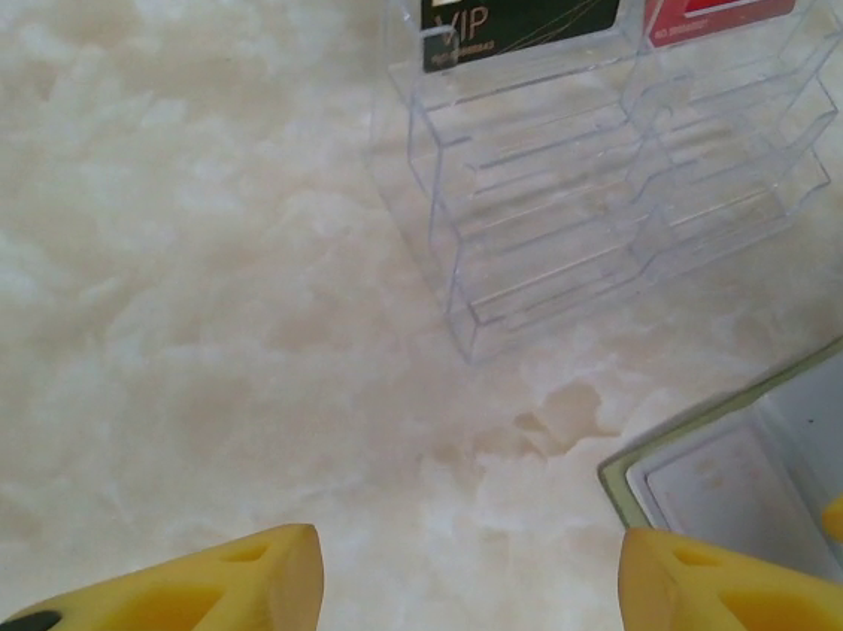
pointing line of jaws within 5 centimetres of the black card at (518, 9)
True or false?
False

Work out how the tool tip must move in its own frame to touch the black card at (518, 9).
1.6 centimetres to the right, 8.7 centimetres up, 16.3 centimetres forward

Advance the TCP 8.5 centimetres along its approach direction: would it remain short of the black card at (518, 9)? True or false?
True

